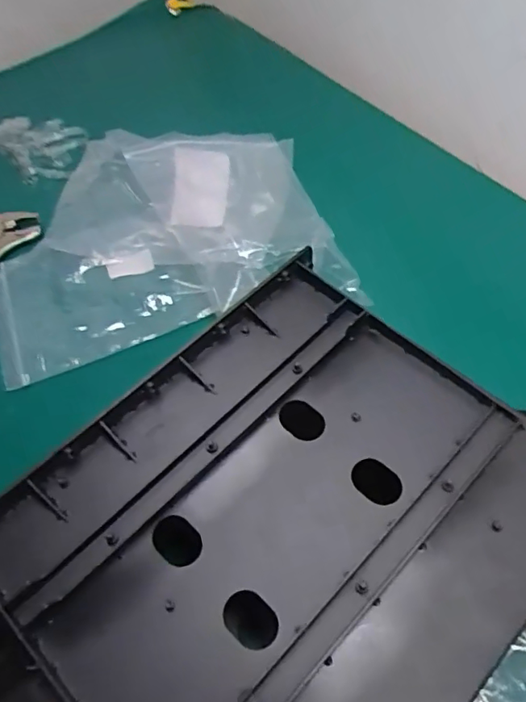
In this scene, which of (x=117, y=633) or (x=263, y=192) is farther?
(x=263, y=192)

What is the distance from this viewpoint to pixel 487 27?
0.841m

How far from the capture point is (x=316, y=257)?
19.43 inches

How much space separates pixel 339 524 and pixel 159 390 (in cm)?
16.0

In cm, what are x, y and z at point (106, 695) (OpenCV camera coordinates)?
(-8.6, 19.0, 29.7)

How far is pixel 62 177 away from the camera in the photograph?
0.714 meters

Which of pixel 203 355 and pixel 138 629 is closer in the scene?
pixel 138 629

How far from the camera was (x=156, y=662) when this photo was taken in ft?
0.994

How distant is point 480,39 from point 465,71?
173 millimetres

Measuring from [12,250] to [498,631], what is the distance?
0.590m

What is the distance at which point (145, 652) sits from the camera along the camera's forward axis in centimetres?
30.6

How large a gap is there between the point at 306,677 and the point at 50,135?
0.719 m

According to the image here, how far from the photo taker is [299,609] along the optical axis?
1.024ft

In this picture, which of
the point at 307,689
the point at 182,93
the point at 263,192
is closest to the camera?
the point at 307,689

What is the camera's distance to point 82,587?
33.3 cm

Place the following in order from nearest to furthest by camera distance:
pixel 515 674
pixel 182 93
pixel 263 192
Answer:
pixel 515 674
pixel 263 192
pixel 182 93

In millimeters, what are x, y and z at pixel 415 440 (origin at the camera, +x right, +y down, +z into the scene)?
(103, 61, 367)

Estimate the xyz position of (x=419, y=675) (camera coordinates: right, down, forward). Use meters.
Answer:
(0.086, 0.178, 0.293)

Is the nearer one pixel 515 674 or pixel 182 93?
pixel 515 674

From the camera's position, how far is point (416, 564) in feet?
1.061

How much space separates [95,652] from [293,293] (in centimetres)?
28.7

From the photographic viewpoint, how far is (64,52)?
0.870 metres

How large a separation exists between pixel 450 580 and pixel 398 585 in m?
0.031
